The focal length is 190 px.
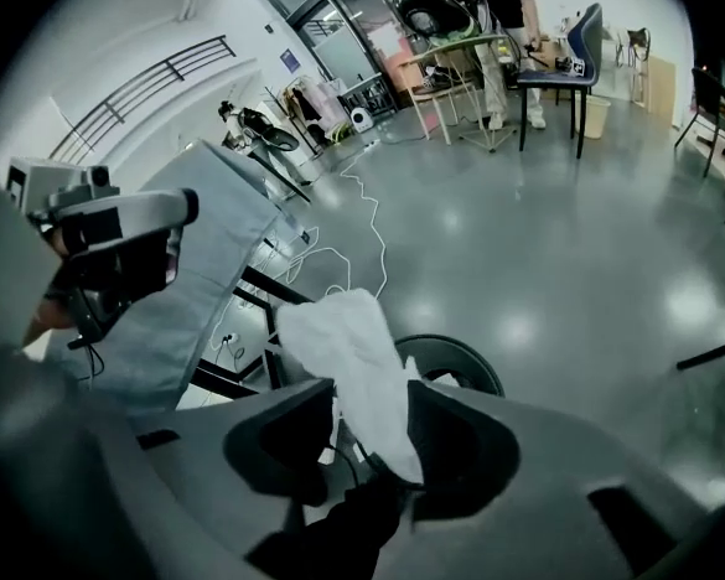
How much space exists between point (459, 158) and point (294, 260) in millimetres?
1309

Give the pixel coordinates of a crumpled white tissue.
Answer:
[353, 357]

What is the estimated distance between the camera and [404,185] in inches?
42.36

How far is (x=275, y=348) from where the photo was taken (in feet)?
2.85

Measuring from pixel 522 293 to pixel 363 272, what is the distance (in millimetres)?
629

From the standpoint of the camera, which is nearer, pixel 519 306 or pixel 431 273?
pixel 519 306

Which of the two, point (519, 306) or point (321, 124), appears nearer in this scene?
point (519, 306)

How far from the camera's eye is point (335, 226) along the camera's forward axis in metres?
1.23

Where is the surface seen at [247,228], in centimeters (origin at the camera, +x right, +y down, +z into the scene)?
(-32.0, -16.9, 46.1)

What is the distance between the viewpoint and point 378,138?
6.515 feet

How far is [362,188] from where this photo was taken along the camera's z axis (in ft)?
4.36

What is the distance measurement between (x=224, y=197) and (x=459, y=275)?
75.8 cm

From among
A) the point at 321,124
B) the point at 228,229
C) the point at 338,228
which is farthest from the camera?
the point at 321,124

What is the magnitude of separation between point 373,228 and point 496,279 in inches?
26.32

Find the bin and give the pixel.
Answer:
(465,355)

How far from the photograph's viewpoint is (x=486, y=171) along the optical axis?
2.593 ft

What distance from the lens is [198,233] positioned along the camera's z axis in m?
0.36

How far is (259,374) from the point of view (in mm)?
854

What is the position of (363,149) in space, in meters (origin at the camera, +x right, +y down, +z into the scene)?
(0.005, -1.719, 1.969)
